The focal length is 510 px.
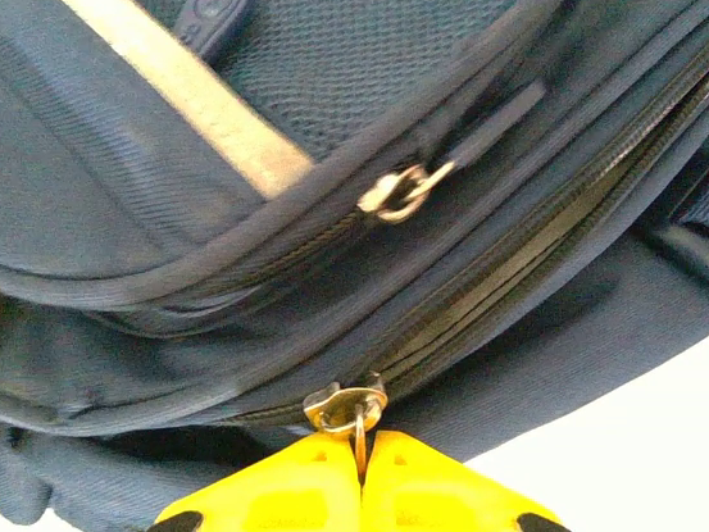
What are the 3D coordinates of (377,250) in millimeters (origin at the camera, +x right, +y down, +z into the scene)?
(5, -3, 113)

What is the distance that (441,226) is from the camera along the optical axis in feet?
0.368

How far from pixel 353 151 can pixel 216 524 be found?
68 millimetres

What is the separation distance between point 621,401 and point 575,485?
1.33 inches

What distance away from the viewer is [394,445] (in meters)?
0.084

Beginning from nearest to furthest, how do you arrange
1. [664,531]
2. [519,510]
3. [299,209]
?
1. [519,510]
2. [299,209]
3. [664,531]

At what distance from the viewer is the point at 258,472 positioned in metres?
0.075

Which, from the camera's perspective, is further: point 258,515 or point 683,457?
point 683,457

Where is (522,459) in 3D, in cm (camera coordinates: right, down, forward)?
(6.1, 7.0, 18.0)

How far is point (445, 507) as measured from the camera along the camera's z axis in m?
0.070

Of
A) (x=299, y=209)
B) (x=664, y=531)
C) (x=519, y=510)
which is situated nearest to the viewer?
(x=519, y=510)

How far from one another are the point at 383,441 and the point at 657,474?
0.137 meters

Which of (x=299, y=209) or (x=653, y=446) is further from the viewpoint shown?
(x=653, y=446)

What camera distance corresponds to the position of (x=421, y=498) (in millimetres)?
70

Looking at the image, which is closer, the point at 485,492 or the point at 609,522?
the point at 485,492

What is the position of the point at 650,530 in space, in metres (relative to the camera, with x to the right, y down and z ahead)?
(0.100, 0.089, 0.167)

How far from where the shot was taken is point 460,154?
10.2cm

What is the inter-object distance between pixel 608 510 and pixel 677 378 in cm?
5.2

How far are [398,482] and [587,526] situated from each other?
5.39 inches

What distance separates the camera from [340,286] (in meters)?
0.115

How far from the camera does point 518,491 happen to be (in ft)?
0.584

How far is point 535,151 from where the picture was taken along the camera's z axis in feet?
0.365

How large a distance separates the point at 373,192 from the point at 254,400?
0.056 m
